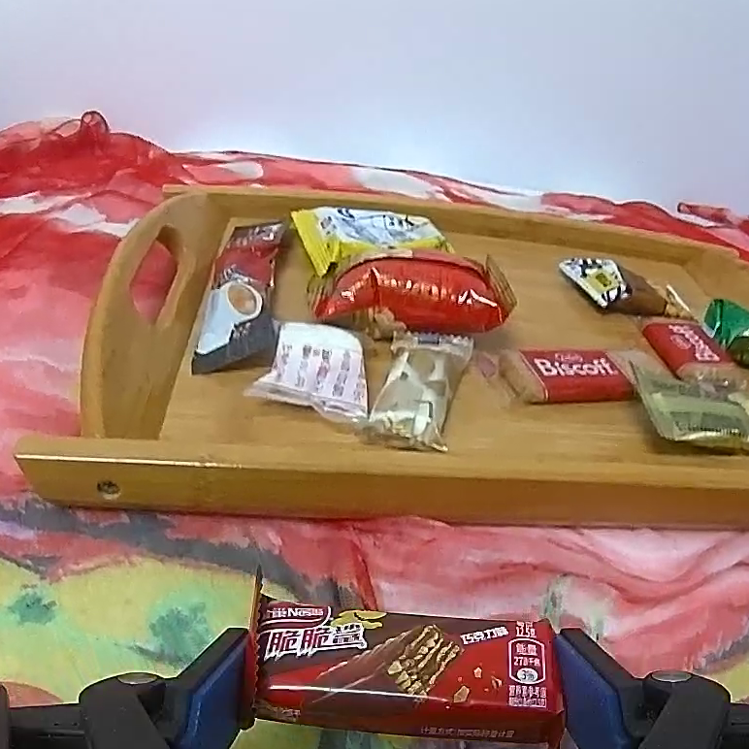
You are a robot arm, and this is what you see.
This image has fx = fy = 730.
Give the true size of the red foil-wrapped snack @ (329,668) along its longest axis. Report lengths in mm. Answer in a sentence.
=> It comes to about 58 millimeters.
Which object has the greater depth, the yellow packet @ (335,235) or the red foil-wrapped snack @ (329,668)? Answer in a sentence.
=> I think the yellow packet.
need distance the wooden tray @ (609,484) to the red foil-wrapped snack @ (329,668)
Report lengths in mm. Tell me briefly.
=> Around 140 millimeters, point to point.
